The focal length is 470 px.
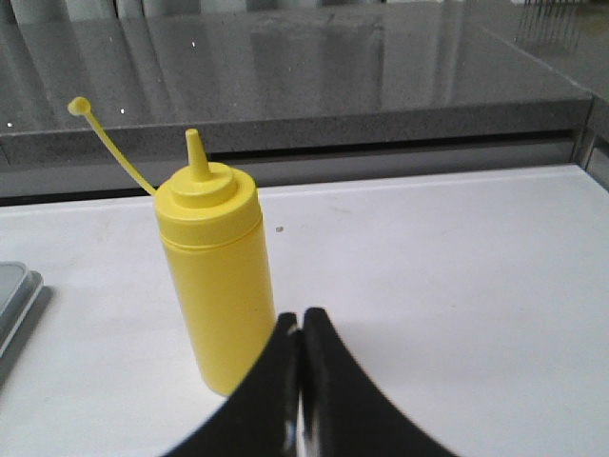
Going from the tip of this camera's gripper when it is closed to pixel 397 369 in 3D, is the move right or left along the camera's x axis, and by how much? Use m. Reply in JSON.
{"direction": "right", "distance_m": 0.071}

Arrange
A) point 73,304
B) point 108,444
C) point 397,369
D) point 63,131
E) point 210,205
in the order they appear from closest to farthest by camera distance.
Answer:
1. point 210,205
2. point 108,444
3. point 397,369
4. point 73,304
5. point 63,131

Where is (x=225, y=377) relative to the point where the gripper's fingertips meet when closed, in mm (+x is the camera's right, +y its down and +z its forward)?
(-57, 82, 219)

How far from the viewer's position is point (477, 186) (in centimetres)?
57.2

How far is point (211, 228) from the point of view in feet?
0.852

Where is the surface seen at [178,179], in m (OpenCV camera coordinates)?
(-0.072, -0.022, 0.275)

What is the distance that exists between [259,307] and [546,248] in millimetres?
318

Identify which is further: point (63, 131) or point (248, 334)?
point (63, 131)

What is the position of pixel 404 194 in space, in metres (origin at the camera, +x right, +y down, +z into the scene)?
(0.125, -0.028, 0.566)

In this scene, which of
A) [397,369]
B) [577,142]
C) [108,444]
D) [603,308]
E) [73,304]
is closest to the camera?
[108,444]

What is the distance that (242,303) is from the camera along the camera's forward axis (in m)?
0.296

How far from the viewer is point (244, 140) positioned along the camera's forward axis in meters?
0.549

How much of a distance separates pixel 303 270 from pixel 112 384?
0.192 meters

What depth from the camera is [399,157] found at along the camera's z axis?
59.1 cm

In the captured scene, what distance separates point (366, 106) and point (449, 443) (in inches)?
14.64

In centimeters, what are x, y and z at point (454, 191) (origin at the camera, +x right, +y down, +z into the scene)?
(18.4, -3.1, 56.5)

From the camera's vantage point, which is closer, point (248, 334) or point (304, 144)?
point (248, 334)

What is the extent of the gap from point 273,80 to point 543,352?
18.27 inches

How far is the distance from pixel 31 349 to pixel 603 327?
47.4 cm

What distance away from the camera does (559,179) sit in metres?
0.575

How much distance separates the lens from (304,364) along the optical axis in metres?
0.090

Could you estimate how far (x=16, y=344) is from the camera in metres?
0.402

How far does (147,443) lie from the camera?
325mm

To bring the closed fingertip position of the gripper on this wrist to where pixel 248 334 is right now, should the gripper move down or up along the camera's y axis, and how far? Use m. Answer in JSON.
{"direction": "down", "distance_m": 0.046}

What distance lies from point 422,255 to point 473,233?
0.224 feet

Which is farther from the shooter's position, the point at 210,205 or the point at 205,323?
the point at 205,323

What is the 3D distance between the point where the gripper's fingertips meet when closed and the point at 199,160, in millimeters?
173
